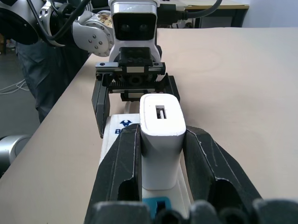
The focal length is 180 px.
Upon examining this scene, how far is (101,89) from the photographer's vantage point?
0.180m

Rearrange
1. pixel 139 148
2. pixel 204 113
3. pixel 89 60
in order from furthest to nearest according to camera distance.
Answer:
pixel 89 60, pixel 204 113, pixel 139 148

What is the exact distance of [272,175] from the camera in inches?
5.91

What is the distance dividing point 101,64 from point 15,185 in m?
0.132

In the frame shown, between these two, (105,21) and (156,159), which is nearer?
(156,159)

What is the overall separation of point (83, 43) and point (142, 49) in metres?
0.137

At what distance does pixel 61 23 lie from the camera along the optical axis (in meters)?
0.275

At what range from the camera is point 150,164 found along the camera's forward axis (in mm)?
97

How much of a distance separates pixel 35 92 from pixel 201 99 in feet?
2.704

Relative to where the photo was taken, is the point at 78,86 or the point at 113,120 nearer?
the point at 113,120

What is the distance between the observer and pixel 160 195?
0.107 m

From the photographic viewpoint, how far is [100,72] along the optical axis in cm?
18.7

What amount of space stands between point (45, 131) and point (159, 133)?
0.560 feet

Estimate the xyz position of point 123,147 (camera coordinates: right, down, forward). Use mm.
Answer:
(-9, 14, 73)

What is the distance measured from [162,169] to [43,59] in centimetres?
84.7

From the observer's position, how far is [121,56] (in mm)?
186

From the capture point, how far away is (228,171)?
0.063m

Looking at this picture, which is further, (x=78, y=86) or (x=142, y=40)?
(x=78, y=86)

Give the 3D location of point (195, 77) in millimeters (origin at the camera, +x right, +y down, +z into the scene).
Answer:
(81, -57, 306)

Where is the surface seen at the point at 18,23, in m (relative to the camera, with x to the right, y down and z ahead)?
(-0.189, -0.129, 0.266)

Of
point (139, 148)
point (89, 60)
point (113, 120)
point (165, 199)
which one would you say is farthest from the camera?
point (89, 60)

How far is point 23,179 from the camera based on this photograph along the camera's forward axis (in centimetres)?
15.4

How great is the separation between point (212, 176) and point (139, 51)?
156mm
